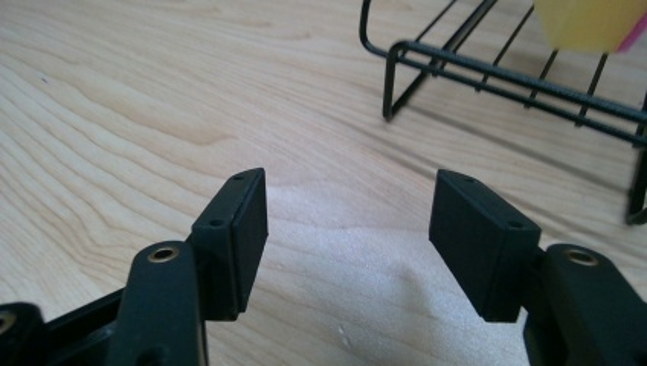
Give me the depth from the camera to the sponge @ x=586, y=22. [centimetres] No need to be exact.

approximately 13 centimetres

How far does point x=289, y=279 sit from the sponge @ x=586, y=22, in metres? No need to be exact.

approximately 0.15 metres

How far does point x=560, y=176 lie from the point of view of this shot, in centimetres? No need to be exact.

approximately 14 centimetres

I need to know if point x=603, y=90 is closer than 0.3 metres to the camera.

yep

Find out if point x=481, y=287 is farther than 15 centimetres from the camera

nope

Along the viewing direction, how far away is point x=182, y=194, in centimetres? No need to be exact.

approximately 15 centimetres

